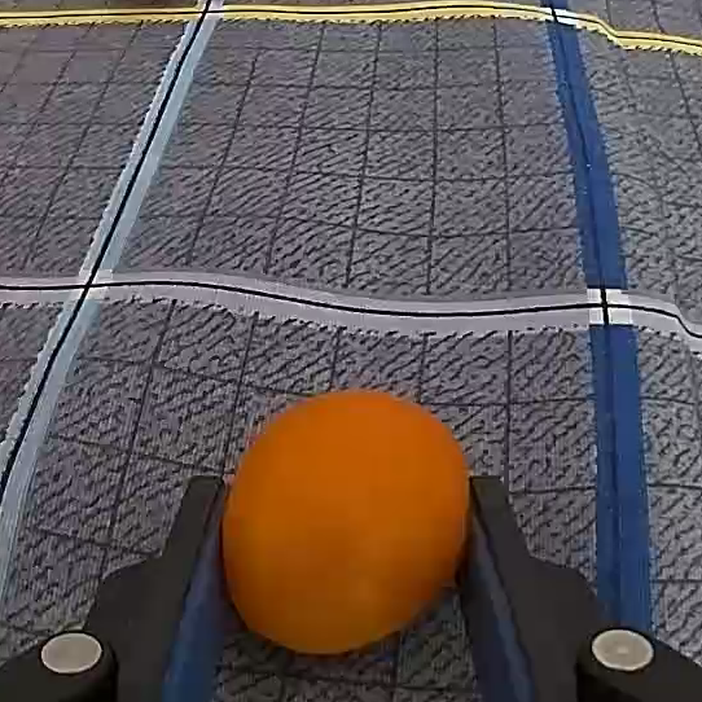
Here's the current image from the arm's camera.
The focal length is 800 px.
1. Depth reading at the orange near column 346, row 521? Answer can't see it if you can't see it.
roughly 9.9 centimetres
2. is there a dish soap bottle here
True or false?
false
